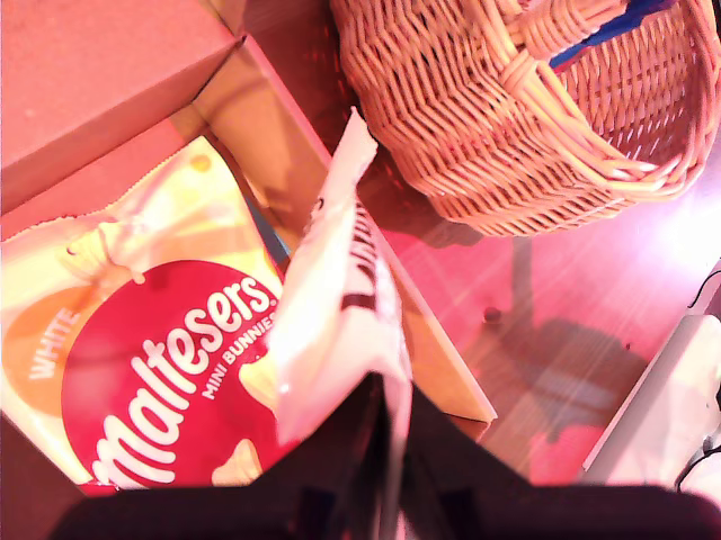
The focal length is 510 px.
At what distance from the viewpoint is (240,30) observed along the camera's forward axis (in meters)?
0.181

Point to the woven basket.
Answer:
[486, 111]

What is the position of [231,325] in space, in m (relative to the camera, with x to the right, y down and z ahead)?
(-0.059, 0.022, 0.222)

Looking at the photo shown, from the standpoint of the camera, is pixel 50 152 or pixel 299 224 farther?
pixel 299 224

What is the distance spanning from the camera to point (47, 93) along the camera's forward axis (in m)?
0.150

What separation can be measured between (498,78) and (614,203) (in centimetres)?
8.5

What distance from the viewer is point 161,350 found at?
0.206 metres

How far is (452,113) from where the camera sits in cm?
21.9

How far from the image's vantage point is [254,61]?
0.610 feet

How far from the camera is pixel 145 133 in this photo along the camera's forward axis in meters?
0.222

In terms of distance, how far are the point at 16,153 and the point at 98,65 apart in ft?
0.121

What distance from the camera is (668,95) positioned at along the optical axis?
0.918 feet

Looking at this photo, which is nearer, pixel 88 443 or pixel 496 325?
pixel 88 443

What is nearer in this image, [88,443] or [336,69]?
[88,443]

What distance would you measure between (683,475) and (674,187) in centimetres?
33.6

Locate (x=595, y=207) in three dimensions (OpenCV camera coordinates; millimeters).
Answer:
(105, -32, 237)

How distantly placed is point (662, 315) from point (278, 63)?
0.403m

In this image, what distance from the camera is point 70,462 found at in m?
0.185
